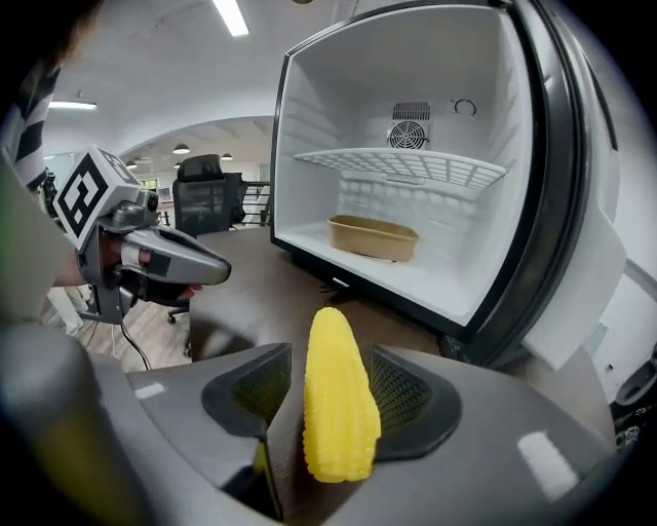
point 259,235 camera depth (inches)	19.8
farther of point 222,138 and point 463,217	point 222,138
spatial distance point 311,133 to point 470,276 (inches)	16.5
